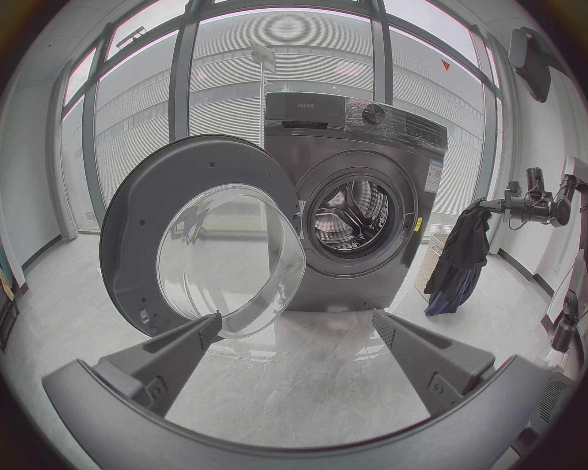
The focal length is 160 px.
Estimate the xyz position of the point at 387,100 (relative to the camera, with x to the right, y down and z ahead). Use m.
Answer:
(0.638, -0.909, 0.763)

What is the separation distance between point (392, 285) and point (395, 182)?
45.6 centimetres

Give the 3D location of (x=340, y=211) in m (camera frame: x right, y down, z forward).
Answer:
(0.242, -0.118, 0.786)

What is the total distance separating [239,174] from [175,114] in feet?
3.897

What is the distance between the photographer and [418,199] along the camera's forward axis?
44.5 centimetres

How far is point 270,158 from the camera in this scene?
302 mm

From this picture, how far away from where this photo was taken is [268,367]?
476mm

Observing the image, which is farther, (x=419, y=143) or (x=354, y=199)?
(x=354, y=199)

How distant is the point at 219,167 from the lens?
22.5cm

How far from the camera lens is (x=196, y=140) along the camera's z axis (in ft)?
0.622

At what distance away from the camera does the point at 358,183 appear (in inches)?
28.02

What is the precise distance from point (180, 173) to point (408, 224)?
2.143 feet

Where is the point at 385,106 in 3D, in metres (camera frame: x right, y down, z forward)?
(0.260, -0.362, 0.329)

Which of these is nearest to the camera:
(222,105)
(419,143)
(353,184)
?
(419,143)

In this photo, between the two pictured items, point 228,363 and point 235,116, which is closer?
point 228,363

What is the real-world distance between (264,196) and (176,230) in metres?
0.176

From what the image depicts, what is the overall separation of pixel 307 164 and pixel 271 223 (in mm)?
212

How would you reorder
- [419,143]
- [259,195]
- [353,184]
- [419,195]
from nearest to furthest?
[259,195], [419,143], [419,195], [353,184]

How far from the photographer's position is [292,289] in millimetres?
352

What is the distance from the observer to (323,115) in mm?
348

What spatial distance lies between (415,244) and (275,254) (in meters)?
0.541

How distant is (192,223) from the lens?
0.721ft

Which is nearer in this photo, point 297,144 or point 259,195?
point 259,195
